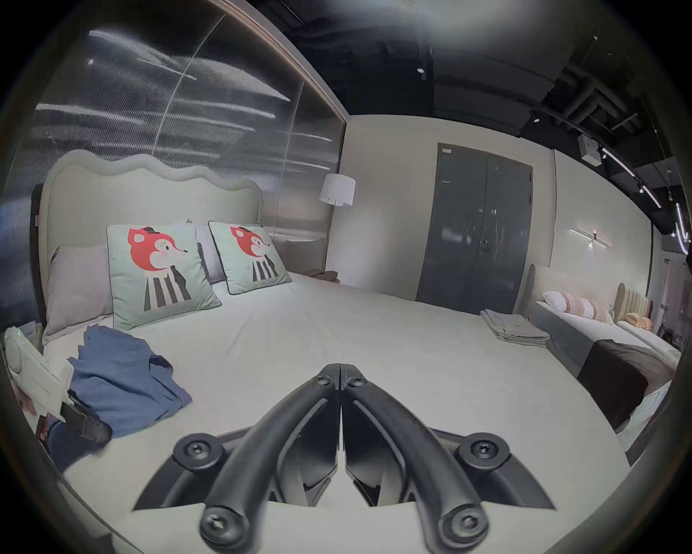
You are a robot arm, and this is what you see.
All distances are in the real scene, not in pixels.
spatial distance the point at 524,296 to the point at 261,105	3.68 meters
the point at 254,335 camera distance	0.56 meters
distant one of the point at 256,265, the point at 365,150	the point at 365,150
the point at 524,296 camera range	2.10 meters
the point at 205,235 distance from viewpoint	0.89 meters
point-to-point distance the point at 256,265–the point at 254,335	0.51 meters
the point at 261,105 z-depth	1.21 meters
range to the point at 373,261	2.82 meters
